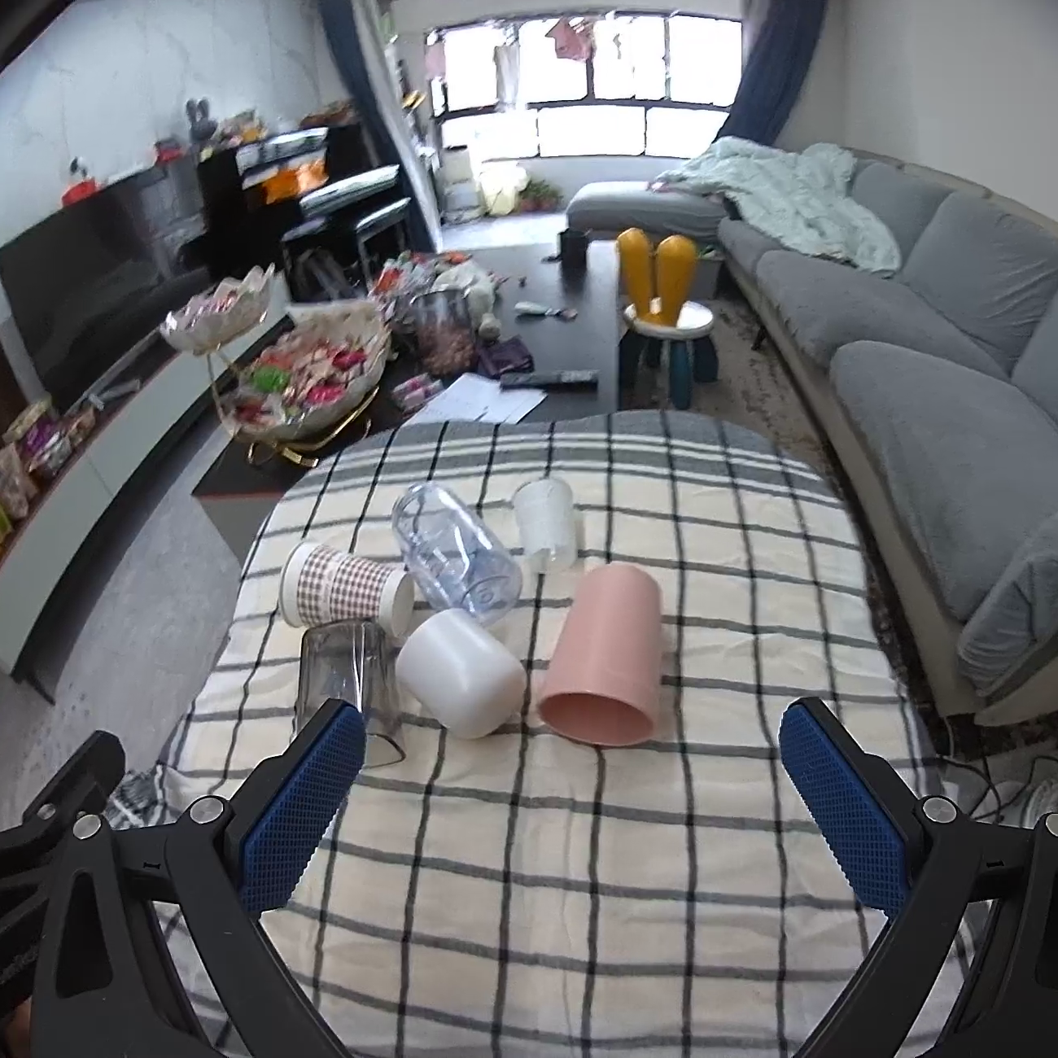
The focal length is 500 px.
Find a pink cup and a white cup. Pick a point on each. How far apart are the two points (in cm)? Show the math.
Pink cup: at (616, 618), depth ~ 30.4 cm
White cup: at (453, 666), depth ~ 29.1 cm
Gap across the image ~ 10.2 cm
Depth gap = 30.4 - 29.1 = 1.3 cm
Distance = sqrt(gap across the image**2 + depth gap**2) = sqrt(10.2**2 + 1.3**2) = 10.3 cm
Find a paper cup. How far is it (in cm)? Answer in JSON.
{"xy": [327, 585], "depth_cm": 33.3}
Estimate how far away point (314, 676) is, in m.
0.290
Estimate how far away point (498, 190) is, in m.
3.532
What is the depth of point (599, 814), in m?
0.282
